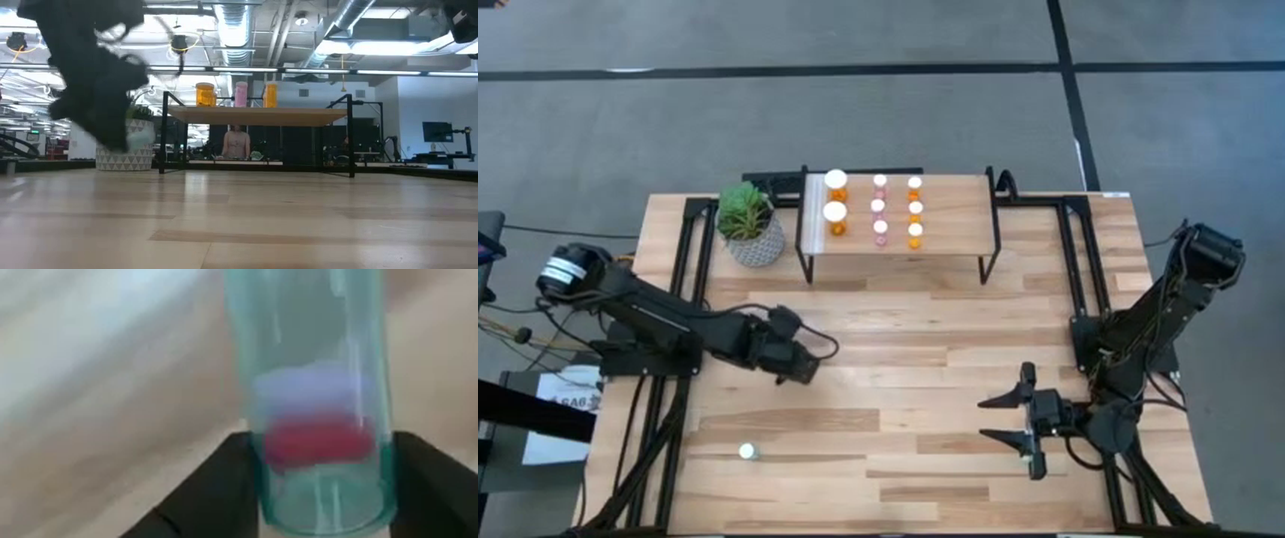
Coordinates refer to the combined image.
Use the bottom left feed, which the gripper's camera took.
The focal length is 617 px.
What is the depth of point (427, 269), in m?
0.15
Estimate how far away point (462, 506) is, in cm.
7.5
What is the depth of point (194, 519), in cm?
7.2
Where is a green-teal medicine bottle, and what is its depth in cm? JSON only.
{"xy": [302, 315], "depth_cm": 8.8}
